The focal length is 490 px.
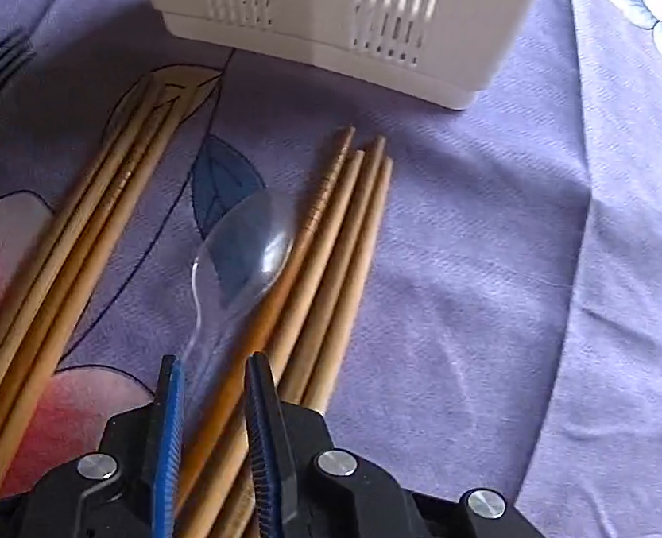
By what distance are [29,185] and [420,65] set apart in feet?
0.50

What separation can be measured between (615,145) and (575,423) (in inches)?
4.61

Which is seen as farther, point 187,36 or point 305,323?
point 187,36

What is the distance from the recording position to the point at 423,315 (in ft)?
0.52

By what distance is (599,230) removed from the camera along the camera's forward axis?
172 millimetres

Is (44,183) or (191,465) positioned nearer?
(191,465)

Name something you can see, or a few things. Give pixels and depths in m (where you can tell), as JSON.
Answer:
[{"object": "clear plastic spoon", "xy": [251, 248]}, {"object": "lilac floral cloth", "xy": [569, 248], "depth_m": 0.169}]

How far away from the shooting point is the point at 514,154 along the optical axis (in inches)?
6.94

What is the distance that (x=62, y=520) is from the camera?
0.06 meters

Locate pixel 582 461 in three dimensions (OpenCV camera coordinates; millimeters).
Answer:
(93, 66, 148)

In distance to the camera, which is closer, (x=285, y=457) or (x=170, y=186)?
(x=285, y=457)

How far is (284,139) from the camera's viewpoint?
171 mm

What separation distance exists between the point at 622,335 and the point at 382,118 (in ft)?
0.41

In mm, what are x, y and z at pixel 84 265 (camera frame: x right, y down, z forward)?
(-81, -1, 148)

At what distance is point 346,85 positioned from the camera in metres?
0.18

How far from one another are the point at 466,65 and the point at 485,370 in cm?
10.1

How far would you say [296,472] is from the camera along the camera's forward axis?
0.268 ft

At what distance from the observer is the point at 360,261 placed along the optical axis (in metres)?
0.16
